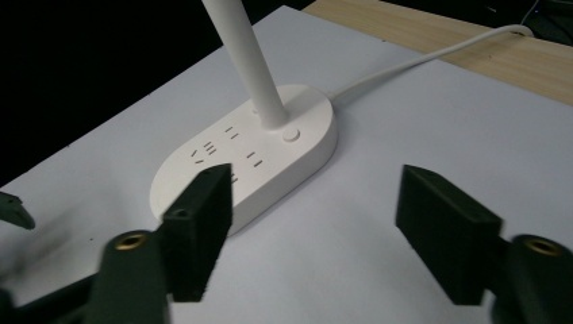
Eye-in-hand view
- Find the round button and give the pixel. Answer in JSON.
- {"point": [291, 135]}
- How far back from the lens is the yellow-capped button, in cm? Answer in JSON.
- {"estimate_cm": null}
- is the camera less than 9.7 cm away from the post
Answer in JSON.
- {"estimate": false}
